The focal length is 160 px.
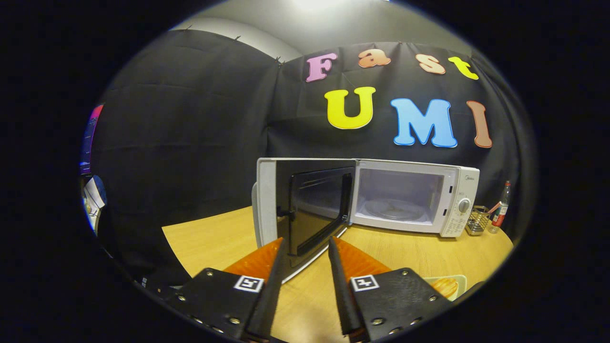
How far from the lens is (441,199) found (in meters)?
0.310

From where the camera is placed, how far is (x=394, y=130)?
65.3cm

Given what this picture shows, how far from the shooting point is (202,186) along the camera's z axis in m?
0.730

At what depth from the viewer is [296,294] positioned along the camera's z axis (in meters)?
0.191

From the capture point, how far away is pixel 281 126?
38.85 inches

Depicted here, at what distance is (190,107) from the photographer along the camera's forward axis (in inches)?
23.18

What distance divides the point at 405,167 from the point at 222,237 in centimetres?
55.4

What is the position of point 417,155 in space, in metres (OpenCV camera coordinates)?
(0.511, -0.120, 0.602)

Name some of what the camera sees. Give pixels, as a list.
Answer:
- wooden table (429, 257)
- white microwave (457, 200)
- red label (497, 221)
- small wire basket (478, 220)
- glass turntable (393, 209)

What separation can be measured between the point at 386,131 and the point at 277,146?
687 millimetres

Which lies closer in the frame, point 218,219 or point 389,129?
point 218,219

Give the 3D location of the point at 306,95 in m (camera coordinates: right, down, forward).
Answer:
(-0.017, -0.621, 0.905)

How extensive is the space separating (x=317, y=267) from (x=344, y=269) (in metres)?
0.235

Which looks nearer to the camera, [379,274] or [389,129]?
[379,274]

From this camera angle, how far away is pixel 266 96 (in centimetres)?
96.0

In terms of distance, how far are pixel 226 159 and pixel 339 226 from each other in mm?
777

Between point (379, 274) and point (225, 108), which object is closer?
point (379, 274)

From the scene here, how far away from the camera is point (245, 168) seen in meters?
0.938
